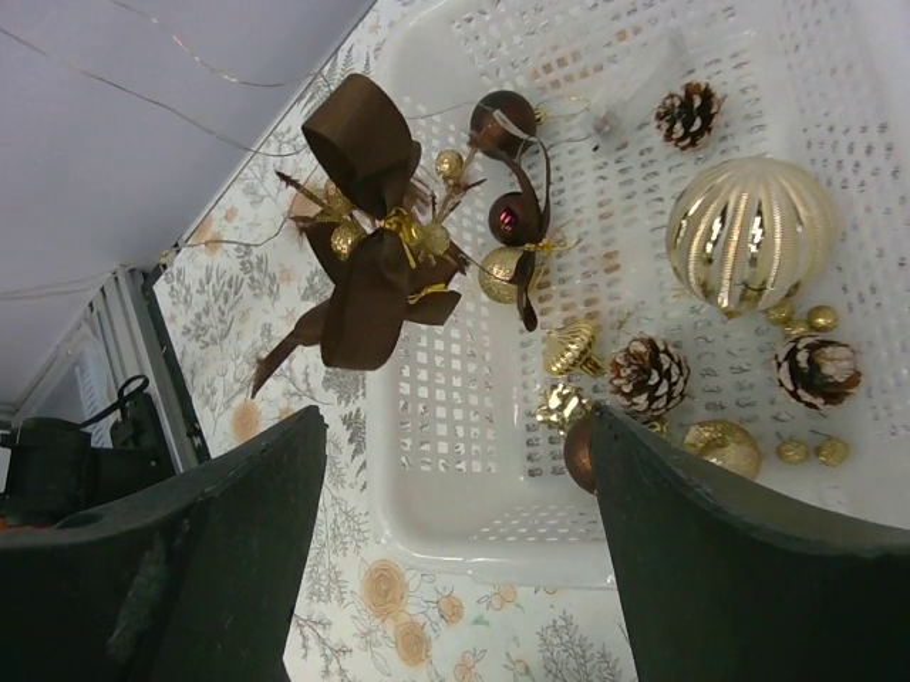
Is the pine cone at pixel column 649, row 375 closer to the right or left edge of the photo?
Right.

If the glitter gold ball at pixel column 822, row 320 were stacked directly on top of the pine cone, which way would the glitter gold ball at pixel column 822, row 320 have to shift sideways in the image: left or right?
Left.

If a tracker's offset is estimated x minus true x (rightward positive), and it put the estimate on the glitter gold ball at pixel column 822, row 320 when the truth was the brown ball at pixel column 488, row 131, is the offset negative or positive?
Positive.

